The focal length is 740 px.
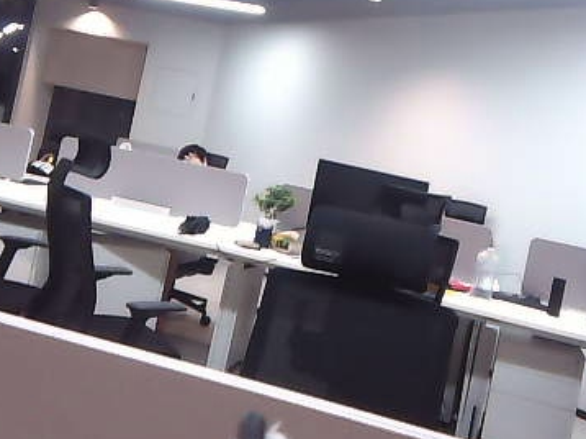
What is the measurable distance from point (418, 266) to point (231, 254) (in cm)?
176.1

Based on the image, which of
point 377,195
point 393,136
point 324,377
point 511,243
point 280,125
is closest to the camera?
point 324,377

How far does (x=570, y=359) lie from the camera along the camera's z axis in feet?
11.11

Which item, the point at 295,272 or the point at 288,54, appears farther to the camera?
the point at 288,54

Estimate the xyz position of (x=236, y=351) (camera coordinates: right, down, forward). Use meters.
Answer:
(-0.287, 0.672, 3.907)

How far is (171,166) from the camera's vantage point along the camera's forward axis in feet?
14.17

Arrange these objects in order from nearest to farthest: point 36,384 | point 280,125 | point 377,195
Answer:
point 36,384, point 377,195, point 280,125

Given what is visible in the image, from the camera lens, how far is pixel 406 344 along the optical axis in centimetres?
177.8

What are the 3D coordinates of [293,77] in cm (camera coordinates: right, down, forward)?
(0.6, -127.1, 660.4)

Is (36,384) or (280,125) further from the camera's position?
(280,125)

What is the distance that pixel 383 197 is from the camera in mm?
3312

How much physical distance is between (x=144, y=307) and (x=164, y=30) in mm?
4793

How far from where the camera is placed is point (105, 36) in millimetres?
7051

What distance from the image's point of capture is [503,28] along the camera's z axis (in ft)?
17.81

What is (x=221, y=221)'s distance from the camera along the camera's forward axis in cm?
431.3

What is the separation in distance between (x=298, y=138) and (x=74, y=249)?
375.2cm

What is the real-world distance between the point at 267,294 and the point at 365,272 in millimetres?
246

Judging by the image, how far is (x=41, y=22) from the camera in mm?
6971

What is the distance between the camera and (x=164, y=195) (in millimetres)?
4307

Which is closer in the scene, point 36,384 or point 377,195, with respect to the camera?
point 36,384

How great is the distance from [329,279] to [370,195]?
165.5cm

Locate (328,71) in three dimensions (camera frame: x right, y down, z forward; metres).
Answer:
(0.305, -1.289, 6.387)

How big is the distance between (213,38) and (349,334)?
575.6 centimetres
